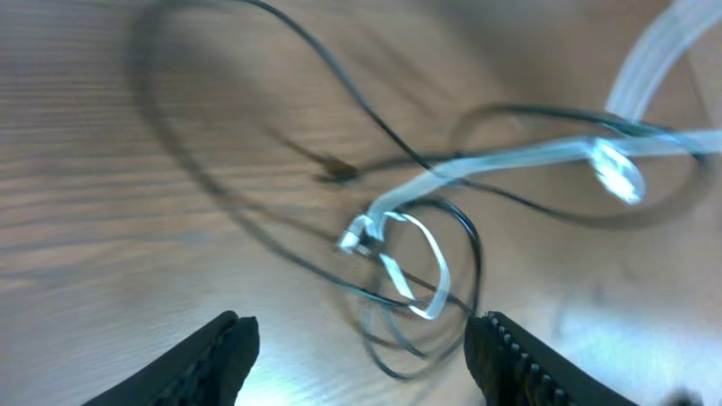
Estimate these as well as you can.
lens-to-point (644, 140) distance = 58.7 cm
point (144, 153) distance to camera = 27.3 cm
point (543, 97) distance to camera = 48.9 cm
